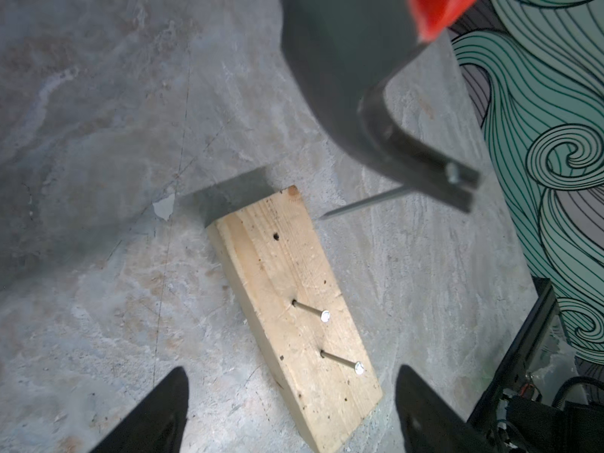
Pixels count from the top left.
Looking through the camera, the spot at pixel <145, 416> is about 7 centimeters away.
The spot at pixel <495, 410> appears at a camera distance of 38 centimeters.
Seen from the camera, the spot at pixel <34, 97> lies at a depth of 17 centimeters.
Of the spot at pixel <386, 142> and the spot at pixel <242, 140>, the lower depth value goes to the spot at pixel <386, 142>.
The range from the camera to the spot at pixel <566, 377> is 52 centimeters.
